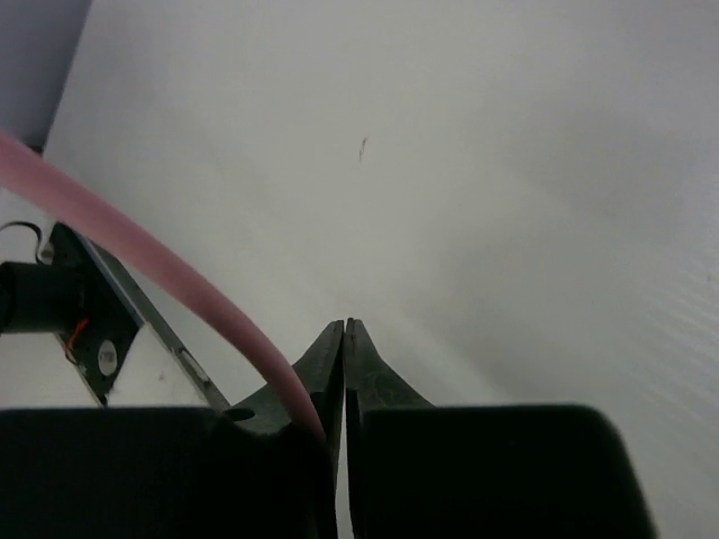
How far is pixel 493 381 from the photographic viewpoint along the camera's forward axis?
19.5 cm

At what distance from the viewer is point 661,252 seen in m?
0.16

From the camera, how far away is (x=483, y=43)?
8.36 inches

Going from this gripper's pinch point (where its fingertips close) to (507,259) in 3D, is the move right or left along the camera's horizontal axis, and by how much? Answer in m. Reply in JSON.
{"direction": "right", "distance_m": 0.070}

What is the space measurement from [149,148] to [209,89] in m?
0.09

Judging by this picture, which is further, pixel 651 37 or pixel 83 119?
pixel 83 119

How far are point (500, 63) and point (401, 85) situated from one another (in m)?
0.05

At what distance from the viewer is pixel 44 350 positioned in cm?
48.0

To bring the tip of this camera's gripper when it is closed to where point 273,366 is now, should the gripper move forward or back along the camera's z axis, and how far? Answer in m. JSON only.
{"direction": "back", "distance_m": 0.077}

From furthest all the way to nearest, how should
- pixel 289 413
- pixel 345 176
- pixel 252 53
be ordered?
pixel 252 53 > pixel 345 176 > pixel 289 413

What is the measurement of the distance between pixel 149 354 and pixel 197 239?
103 millimetres

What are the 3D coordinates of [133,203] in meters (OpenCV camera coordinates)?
(-0.204, -0.062, 0.393)

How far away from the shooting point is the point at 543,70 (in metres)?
0.20

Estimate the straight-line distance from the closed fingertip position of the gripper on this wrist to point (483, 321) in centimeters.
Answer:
7.9

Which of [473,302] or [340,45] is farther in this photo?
[340,45]

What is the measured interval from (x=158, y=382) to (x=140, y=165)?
191 millimetres

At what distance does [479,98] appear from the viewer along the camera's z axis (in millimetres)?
211

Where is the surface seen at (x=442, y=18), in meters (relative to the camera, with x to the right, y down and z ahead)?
(0.041, -0.131, 0.227)

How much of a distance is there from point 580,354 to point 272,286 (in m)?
0.18

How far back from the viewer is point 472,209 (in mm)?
209

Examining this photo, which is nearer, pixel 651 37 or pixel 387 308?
pixel 651 37

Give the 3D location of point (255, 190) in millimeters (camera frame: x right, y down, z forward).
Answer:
(-72, -56, 300)

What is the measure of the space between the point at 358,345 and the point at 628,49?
0.16 meters

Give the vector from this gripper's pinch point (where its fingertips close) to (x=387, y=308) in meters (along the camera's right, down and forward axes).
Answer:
(0.018, -0.001, 0.082)

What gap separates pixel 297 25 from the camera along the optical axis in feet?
0.95

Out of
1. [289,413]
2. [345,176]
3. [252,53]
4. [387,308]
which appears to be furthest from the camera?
[252,53]

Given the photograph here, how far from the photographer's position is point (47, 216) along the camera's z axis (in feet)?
1.61
